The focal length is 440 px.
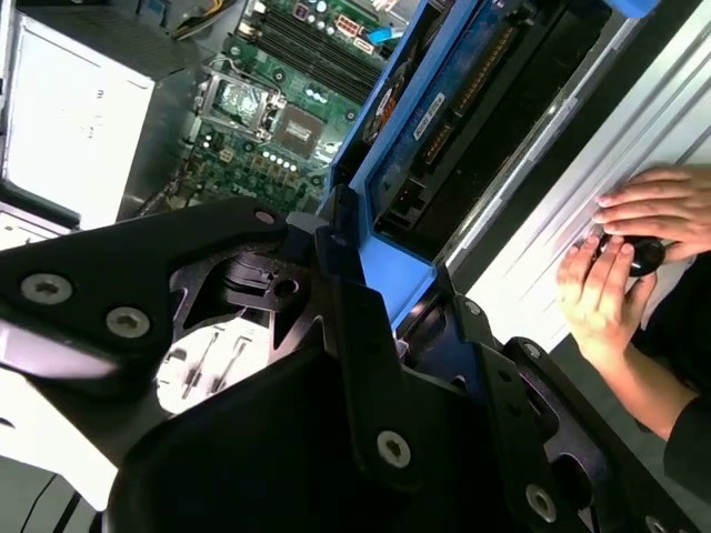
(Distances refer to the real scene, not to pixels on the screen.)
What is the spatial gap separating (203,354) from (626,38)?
55.1cm

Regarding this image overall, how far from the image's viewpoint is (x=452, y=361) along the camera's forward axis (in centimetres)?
11.1

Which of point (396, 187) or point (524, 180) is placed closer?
point (396, 187)

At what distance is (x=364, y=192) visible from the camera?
156mm

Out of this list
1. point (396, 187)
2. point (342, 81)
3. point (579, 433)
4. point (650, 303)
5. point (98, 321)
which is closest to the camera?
point (98, 321)

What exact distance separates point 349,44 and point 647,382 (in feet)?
1.746

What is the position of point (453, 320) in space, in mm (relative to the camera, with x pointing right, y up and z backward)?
(27, -15, -121)

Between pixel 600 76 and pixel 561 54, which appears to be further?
pixel 600 76

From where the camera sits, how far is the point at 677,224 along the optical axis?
1.469 feet

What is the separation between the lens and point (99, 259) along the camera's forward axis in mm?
74

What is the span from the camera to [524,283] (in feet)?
1.783

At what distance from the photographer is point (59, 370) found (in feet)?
0.205

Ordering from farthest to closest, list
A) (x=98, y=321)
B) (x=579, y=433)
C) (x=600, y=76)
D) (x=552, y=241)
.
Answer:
(x=552, y=241) → (x=600, y=76) → (x=579, y=433) → (x=98, y=321)

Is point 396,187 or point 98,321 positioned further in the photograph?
point 396,187

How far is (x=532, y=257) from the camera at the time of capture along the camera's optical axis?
1.720ft

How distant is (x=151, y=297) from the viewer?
0.236 feet

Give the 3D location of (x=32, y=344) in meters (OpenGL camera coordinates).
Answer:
(-0.045, -0.011, -0.060)

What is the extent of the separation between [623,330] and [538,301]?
9.9 centimetres

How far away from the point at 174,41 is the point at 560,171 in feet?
1.062

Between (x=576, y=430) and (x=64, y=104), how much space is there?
0.328m

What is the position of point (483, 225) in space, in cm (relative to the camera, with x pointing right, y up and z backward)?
(9.3, 2.7, -31.4)

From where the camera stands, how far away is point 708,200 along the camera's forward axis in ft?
1.459

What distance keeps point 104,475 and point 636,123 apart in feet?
1.745
